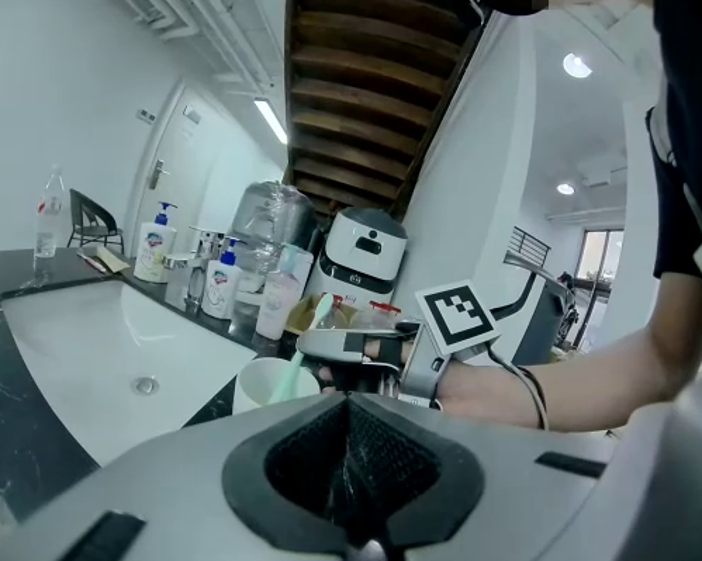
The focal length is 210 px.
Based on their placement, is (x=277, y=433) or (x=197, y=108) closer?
(x=277, y=433)

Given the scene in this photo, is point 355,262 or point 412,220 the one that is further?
point 412,220

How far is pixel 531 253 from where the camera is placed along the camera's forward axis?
5879mm

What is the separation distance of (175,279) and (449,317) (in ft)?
2.070

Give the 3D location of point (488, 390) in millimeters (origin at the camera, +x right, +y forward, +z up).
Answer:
(123, 158, -96)

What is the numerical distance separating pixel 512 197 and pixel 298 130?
196.9 cm

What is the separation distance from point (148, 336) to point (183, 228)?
2.949 meters

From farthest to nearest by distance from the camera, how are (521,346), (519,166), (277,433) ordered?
(521,346)
(519,166)
(277,433)

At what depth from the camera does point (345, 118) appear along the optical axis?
1609 millimetres

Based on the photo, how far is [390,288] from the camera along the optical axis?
1.435 m

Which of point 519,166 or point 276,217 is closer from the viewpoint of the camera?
point 519,166

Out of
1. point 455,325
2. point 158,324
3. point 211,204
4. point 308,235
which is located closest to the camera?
point 455,325

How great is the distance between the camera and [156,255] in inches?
15.58

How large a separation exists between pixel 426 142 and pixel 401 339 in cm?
188.6

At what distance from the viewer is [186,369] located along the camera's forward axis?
0.835 feet

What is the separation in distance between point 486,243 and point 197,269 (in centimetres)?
83.2

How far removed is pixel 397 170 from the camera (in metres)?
1.890

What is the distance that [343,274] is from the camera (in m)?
1.360

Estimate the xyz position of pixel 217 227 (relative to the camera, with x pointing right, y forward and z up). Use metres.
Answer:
(-2.177, 3.070, 0.889)

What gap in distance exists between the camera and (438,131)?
170.2 centimetres

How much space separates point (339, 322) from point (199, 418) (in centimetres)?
90.2

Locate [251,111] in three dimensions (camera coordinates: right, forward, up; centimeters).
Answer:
(-159.0, 272.5, 276.0)

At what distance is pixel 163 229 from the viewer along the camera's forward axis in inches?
15.66
